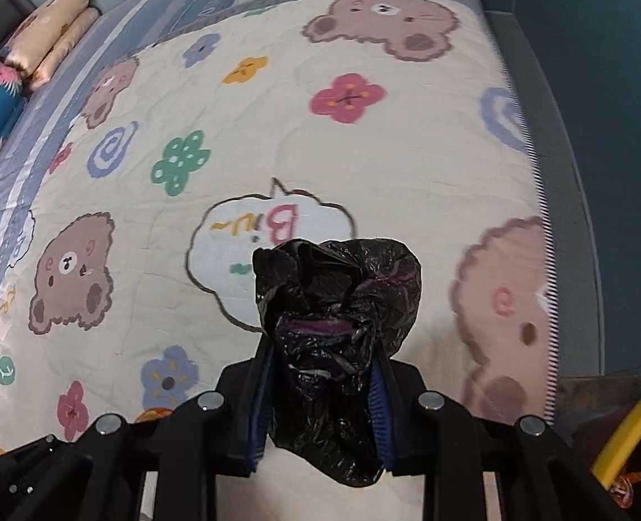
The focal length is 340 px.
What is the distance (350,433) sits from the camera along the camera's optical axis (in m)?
0.09

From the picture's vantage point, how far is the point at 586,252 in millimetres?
689

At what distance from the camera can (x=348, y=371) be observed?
93 millimetres

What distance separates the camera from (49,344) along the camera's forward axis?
0.38 metres

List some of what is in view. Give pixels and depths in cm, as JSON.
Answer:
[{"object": "crumpled black plastic bag", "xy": [338, 310], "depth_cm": 10.4}]

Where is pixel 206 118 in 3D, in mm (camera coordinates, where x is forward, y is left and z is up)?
(421, 156, 192)

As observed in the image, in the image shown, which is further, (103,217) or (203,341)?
(103,217)

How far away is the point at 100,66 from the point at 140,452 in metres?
1.21

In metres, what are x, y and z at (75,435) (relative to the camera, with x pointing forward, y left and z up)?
(0.305, 0.304, -0.221)

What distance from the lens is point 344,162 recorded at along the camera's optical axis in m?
0.33

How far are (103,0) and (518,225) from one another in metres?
2.18

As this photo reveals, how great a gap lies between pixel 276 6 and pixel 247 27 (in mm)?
67

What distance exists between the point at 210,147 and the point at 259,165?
0.09m

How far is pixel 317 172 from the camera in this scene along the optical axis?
0.34m

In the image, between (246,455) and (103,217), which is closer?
(246,455)

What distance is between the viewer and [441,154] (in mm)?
303

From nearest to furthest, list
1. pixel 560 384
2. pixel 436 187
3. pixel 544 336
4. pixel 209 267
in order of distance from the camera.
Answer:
pixel 544 336 < pixel 436 187 < pixel 209 267 < pixel 560 384

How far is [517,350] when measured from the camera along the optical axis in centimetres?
22.5
